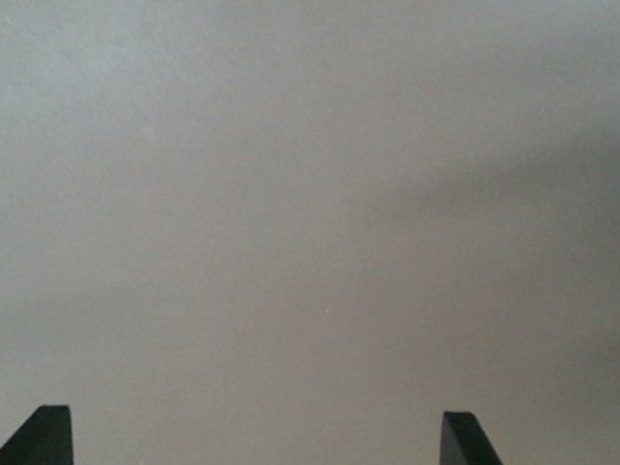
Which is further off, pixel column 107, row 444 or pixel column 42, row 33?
pixel column 107, row 444
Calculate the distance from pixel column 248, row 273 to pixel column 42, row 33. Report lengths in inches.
9.7 in
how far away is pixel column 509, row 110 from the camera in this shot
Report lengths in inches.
18.8 in
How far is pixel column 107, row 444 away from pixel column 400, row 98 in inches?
15.7 in
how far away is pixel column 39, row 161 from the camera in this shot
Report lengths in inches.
19.6 in
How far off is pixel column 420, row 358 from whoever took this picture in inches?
21.1 in
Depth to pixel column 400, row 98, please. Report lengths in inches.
18.8 in
